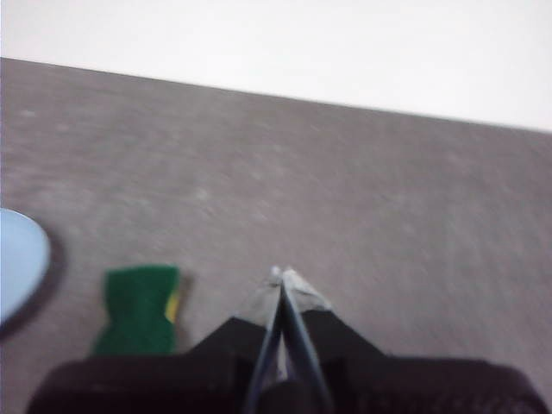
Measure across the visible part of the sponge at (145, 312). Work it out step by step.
Real size ≈ 6.3 cm
Opposite edges: (105, 305), (177, 318)
Size in pixels = √((177 - 105)² + (318 - 305)²) = 73 px
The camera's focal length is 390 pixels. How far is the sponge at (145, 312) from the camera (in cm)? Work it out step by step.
Distance from the camera = focal length × real size / size in pixels = 390 × 6.3 / 73 = 33.7 cm
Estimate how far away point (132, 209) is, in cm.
49.5
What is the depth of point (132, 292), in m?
0.36
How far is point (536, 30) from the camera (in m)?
0.65
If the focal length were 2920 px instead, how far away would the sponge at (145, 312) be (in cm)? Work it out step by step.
Distance from the camera = focal length × real size / size in pixels = 2920 × 6.3 / 73 = 252.0 cm
